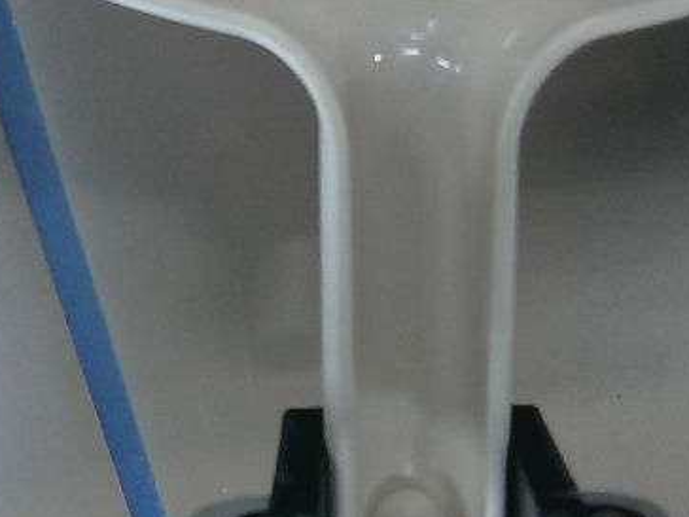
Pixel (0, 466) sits 24.6 cm from the camera.
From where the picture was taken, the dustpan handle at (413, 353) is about 15.2 cm away.
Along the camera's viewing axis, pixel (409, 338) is 15.2 cm out.
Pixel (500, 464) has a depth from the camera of 14.5 cm.
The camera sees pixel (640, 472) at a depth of 25.4 cm.
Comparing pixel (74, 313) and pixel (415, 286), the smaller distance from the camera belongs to pixel (415, 286).
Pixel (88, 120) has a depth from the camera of 20.3 cm.
